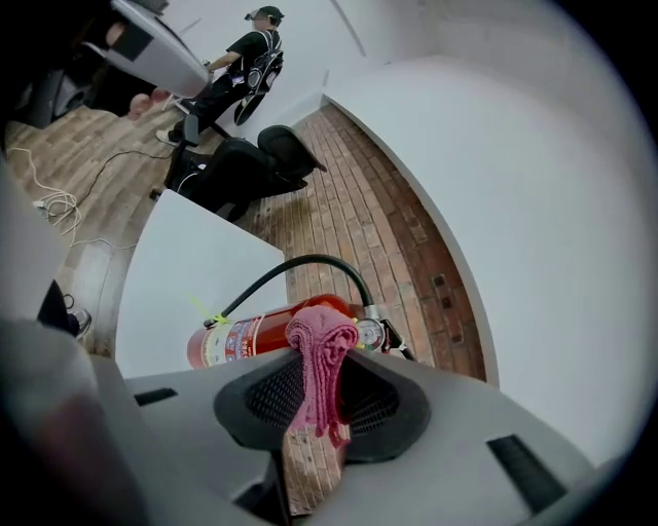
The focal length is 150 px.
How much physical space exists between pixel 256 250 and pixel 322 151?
36.49 inches

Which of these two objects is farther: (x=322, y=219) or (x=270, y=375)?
(x=322, y=219)

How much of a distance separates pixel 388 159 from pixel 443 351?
91.0 centimetres

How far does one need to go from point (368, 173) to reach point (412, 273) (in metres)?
0.584

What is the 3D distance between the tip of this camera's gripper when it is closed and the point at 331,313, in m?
0.027

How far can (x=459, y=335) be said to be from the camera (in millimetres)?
381

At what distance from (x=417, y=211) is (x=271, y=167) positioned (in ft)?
2.004

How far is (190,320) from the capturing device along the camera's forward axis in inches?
13.26

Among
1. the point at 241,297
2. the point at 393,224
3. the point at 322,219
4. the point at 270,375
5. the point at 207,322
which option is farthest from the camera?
the point at 322,219

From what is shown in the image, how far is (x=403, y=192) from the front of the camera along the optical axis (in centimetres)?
60.8

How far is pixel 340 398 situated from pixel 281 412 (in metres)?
0.043

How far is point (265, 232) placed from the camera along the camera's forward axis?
0.992 m

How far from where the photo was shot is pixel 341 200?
2.496 feet

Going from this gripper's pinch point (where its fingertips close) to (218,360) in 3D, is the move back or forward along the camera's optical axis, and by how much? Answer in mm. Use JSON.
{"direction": "forward", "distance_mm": 108}

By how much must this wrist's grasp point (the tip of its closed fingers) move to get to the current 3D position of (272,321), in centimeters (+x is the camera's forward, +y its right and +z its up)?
(9.3, -6.2, -1.4)

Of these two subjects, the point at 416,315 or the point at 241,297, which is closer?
the point at 241,297

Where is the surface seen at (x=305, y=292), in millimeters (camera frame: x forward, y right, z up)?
(698, -85, -94)

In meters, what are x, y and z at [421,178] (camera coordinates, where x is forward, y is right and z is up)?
(0.433, 0.328, 0.318)

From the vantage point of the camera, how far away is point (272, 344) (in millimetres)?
175

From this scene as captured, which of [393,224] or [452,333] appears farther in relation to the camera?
[393,224]

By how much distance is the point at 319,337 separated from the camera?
0.093 m

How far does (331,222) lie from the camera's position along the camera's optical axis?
29.49 inches

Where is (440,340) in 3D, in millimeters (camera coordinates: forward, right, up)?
(405, 370, -220)

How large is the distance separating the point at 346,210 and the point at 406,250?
0.350 meters

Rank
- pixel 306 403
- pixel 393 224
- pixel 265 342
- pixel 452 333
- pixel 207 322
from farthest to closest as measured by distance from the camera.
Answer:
pixel 393 224 → pixel 452 333 → pixel 207 322 → pixel 265 342 → pixel 306 403

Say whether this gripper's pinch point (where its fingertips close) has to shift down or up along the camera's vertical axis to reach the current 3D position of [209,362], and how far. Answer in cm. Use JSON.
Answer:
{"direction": "down", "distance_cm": 11.9}

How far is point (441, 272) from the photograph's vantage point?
46.0 cm
